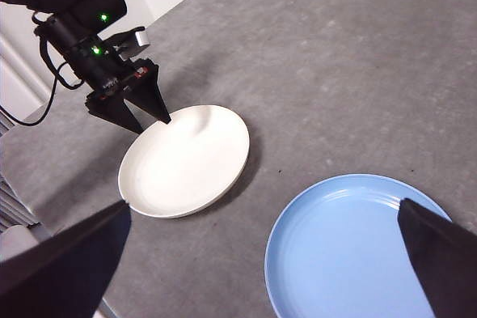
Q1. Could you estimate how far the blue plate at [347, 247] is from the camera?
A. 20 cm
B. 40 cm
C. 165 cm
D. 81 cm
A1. B.

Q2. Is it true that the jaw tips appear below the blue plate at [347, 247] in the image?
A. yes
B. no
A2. B.

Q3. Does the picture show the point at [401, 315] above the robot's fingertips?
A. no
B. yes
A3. A.

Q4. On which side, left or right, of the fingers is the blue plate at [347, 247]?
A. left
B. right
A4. B.

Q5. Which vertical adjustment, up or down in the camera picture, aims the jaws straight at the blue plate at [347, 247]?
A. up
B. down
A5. B.

